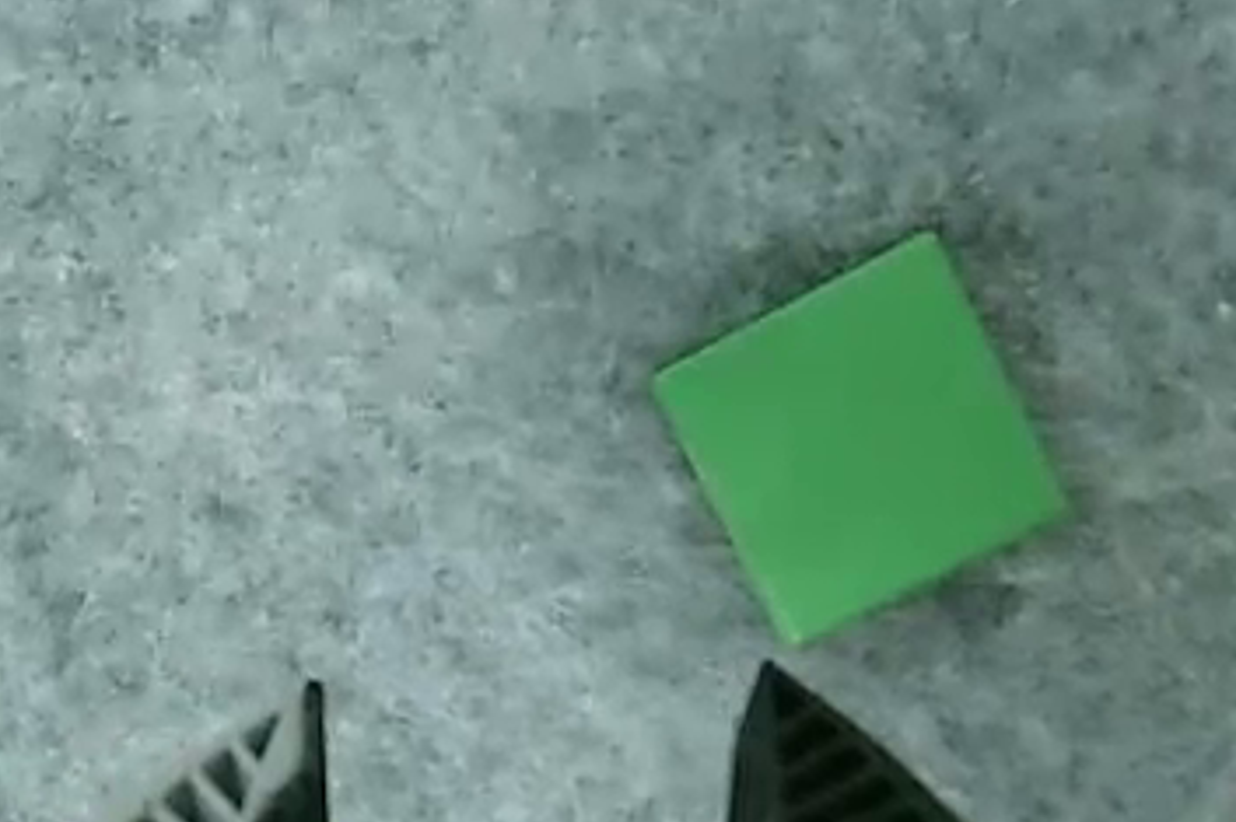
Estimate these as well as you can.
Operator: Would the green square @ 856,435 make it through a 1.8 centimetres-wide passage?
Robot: No.
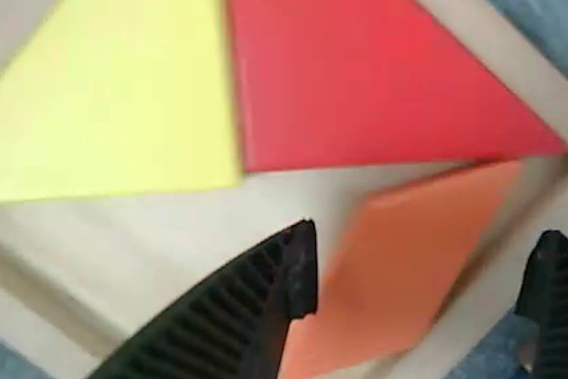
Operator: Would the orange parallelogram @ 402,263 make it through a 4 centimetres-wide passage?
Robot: Yes.
